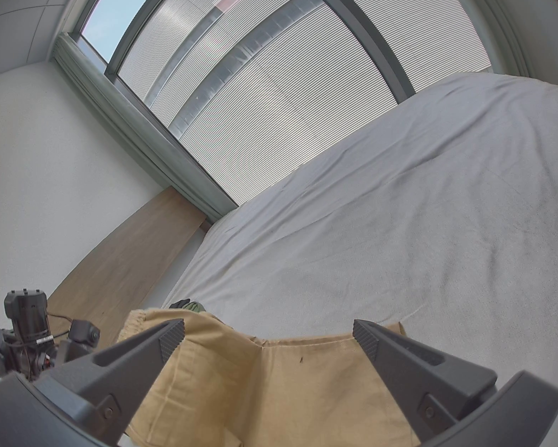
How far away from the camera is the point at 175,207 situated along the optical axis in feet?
4.089

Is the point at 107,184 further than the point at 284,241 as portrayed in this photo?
Yes

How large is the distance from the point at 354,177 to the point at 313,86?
777mm

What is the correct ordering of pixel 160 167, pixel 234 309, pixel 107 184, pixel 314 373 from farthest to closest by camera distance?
1. pixel 160 167
2. pixel 107 184
3. pixel 234 309
4. pixel 314 373

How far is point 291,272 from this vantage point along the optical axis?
0.407 m

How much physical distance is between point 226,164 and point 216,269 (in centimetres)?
86.0

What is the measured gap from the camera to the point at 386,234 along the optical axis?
1.011 ft

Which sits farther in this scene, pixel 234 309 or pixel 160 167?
pixel 160 167

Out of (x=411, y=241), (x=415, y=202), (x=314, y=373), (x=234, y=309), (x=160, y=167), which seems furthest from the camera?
(x=160, y=167)

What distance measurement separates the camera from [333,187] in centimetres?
58.0

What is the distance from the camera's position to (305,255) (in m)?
0.420

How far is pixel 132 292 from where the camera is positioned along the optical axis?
0.762 meters

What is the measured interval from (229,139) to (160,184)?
0.659 meters

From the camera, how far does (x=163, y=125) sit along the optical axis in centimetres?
116.3

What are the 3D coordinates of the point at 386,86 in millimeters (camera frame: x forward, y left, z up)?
(867, -655, 817)

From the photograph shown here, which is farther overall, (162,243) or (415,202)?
(162,243)

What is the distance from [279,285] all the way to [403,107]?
0.948 metres

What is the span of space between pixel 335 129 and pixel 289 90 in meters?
0.369

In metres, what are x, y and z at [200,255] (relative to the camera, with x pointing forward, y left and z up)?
(1.026, 0.464, -0.186)

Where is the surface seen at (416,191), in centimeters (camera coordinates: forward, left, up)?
(32.5, -27.9, 6.5)

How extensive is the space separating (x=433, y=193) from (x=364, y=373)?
12.66 inches

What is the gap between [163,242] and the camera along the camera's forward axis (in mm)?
1048

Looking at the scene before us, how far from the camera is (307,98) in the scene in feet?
3.226
